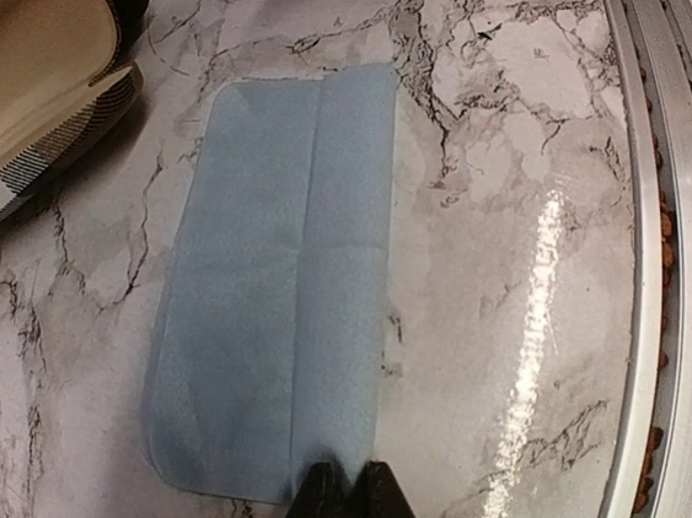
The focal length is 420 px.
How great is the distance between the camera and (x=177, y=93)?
0.486ft

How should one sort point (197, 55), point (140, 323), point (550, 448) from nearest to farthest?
point (550, 448)
point (140, 323)
point (197, 55)

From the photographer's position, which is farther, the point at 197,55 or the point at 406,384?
the point at 197,55

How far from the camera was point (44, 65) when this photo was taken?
13.2 centimetres

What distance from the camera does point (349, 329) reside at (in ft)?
0.356

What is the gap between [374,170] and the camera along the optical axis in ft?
0.410

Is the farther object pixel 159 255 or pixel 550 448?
pixel 159 255

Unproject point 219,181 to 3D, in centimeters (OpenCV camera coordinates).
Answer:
(-4.1, -2.6, 13.0)

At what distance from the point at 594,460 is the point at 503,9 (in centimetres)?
17.5

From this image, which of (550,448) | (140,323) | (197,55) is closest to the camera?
(550,448)

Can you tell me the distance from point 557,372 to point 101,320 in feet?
0.452

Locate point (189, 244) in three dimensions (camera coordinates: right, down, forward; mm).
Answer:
(-49, -4, 123)

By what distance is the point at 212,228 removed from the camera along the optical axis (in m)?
0.124

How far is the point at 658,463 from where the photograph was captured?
3.52 inches

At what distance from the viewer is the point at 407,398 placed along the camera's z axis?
10.2 centimetres

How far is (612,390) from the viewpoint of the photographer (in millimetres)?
96

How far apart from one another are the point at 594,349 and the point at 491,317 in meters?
0.033

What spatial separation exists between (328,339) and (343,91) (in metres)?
0.086

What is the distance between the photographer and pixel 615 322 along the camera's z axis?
0.335ft

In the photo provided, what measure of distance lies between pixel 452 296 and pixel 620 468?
0.233 ft

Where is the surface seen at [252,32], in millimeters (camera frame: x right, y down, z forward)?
(-40, -97, 157)

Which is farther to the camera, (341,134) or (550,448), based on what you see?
(341,134)

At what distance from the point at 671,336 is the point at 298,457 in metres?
0.119
